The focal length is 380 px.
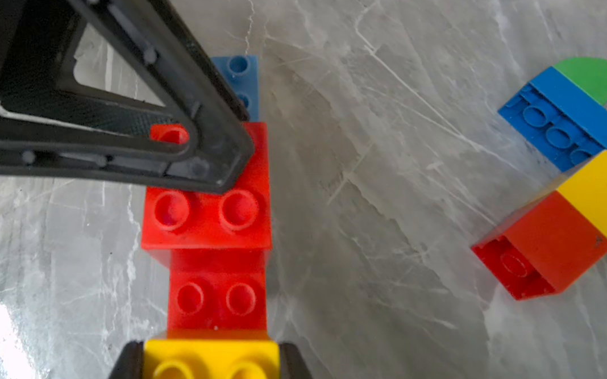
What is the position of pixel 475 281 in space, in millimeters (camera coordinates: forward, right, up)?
(242, 88, -45)

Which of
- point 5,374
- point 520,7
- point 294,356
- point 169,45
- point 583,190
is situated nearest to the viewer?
point 169,45

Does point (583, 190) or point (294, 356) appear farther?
point (583, 190)

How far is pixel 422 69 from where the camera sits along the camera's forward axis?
11.32 inches

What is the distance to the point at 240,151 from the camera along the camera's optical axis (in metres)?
0.085

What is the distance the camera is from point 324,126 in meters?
0.261

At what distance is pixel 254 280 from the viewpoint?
115 millimetres

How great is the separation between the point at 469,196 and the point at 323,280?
0.331ft

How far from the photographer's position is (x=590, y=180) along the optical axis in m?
0.237

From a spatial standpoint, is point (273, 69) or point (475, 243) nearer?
point (475, 243)

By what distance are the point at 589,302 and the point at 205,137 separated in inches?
9.51

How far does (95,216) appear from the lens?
0.216m

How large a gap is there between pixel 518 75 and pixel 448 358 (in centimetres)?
18.2

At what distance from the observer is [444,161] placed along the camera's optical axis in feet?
0.870

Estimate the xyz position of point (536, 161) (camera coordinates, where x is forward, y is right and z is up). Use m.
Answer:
(0.275, 0.136, 0.018)

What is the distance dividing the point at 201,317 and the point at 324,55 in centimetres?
21.5

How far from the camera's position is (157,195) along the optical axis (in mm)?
90

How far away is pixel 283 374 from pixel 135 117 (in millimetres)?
80

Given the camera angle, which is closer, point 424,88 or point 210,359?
point 210,359

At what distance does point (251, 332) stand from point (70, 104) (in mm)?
86

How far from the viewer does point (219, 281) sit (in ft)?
0.369

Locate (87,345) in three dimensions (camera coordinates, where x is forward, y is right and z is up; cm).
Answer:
(19.4, -11.7, -7.9)

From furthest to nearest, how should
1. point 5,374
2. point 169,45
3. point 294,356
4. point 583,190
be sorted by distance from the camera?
point 583,190 → point 5,374 → point 294,356 → point 169,45
